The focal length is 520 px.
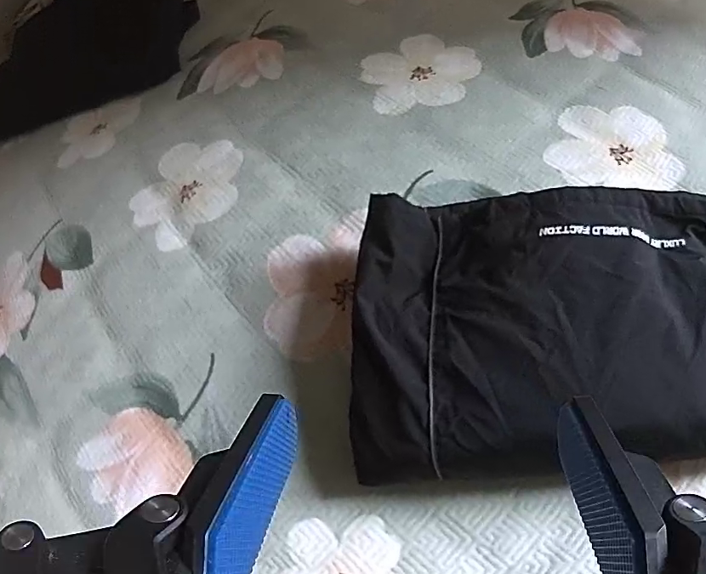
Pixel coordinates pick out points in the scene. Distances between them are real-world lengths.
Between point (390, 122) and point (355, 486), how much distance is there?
1.668 ft

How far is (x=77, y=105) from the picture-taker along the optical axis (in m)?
0.954

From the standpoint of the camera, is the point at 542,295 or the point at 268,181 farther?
the point at 268,181

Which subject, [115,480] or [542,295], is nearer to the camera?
[542,295]

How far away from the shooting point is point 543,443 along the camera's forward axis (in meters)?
0.428

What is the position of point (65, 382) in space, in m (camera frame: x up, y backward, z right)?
(-0.135, -0.661, -0.411)

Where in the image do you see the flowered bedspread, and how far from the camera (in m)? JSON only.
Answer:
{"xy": [273, 95], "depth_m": 0.839}

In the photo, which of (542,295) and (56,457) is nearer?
(542,295)

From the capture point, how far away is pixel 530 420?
1.411ft

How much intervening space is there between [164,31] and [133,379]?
68.6 centimetres

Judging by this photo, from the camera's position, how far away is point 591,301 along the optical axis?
45.9cm

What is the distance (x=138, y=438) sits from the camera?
603mm

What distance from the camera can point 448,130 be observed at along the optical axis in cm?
72.3

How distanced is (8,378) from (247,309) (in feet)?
1.401

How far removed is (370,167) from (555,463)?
46.0 centimetres

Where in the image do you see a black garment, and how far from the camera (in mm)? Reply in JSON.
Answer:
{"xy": [596, 333], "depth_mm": 444}

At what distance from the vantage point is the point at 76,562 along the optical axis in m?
0.078

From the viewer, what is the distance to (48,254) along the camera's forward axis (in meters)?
0.785

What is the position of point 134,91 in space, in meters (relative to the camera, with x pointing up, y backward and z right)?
(0.378, -0.939, -0.447)
